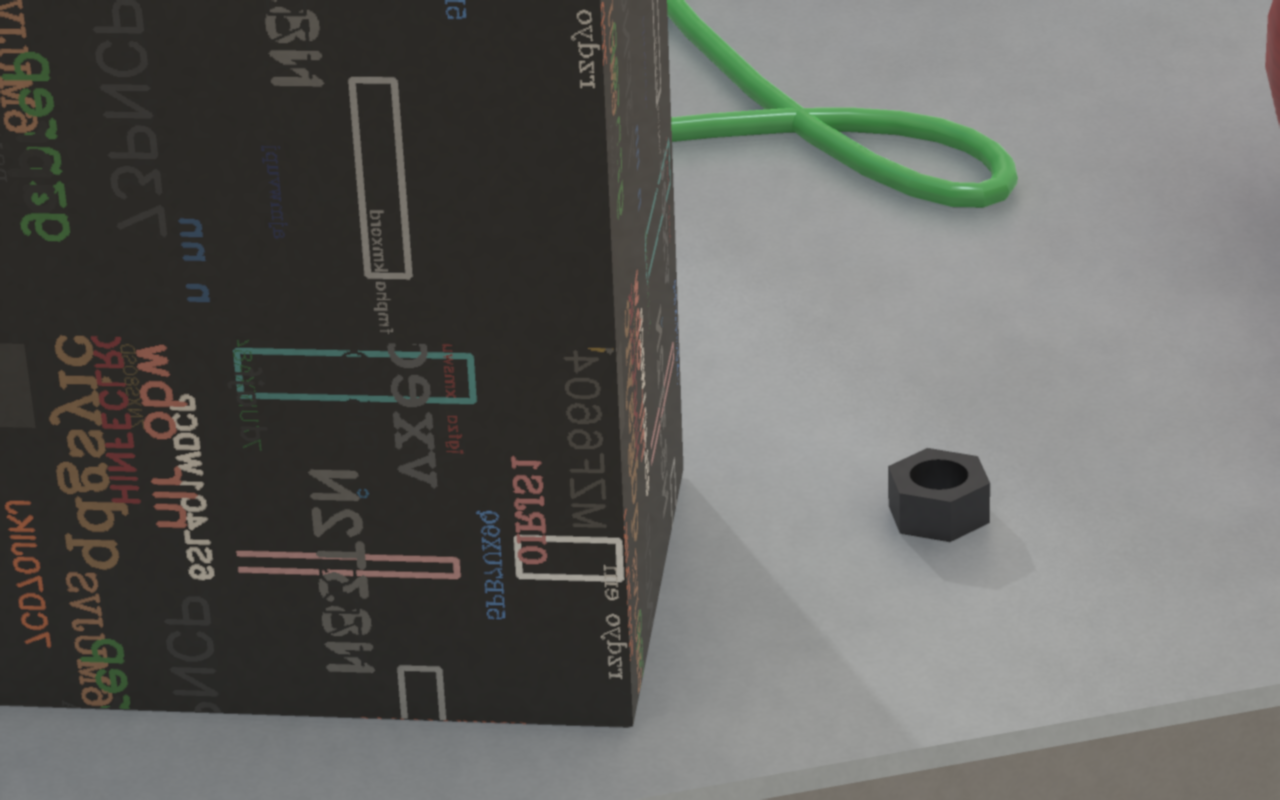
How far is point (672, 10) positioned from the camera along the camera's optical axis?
2.168 ft

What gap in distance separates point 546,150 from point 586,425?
0.037 m

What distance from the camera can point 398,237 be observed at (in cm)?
44.1

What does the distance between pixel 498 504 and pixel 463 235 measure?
0.038m

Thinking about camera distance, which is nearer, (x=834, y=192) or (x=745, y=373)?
(x=745, y=373)

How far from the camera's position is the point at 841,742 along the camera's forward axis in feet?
1.542

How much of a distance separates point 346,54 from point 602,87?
3.0 cm

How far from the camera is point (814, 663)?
19.12 inches

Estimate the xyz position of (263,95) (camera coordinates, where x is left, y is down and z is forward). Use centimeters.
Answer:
(4.4, -3.6, 43.4)

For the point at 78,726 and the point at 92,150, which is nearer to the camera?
the point at 92,150

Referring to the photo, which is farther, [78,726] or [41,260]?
[78,726]

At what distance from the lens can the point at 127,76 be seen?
1.425 ft

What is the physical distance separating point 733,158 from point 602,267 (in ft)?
0.585

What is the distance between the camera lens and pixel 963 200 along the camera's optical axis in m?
0.595

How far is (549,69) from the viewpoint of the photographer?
428 mm

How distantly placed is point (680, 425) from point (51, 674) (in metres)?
0.098

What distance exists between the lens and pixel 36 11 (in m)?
0.431

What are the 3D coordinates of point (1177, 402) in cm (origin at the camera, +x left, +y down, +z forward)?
(-7.9, 0.0, 54.1)

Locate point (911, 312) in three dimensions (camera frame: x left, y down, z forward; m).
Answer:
(-0.042, -0.013, 0.567)

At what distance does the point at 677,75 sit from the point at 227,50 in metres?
0.221

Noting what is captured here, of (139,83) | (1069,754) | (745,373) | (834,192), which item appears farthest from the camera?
(834,192)

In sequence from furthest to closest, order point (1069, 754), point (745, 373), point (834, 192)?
1. point (834, 192)
2. point (745, 373)
3. point (1069, 754)

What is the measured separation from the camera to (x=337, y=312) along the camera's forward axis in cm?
44.7
